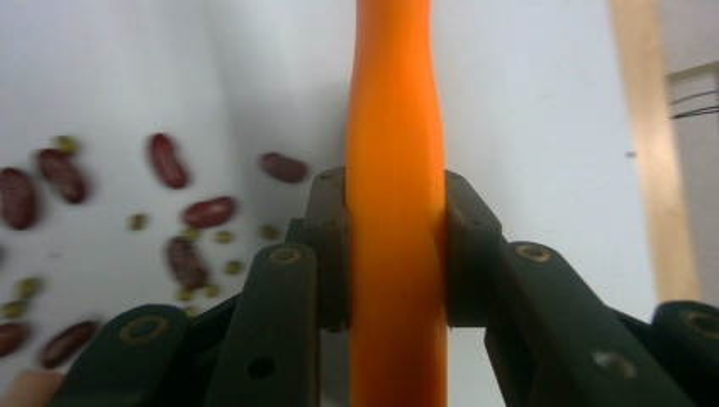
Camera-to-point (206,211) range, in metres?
0.117 metres
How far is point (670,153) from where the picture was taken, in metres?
0.292 metres
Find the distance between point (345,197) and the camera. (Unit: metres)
0.079 metres
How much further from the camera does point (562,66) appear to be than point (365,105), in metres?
0.130 metres
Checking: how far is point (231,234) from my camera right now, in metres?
0.121 metres
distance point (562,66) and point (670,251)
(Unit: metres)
0.197 metres
